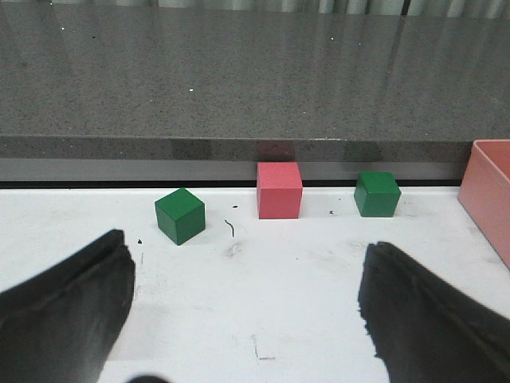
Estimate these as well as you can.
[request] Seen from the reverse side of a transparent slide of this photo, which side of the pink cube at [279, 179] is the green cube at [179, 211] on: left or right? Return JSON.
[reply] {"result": "right"}
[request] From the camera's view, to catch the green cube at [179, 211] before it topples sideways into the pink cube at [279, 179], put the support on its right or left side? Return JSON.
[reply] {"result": "right"}
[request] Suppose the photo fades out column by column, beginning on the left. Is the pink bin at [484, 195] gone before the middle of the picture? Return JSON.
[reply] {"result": "no"}
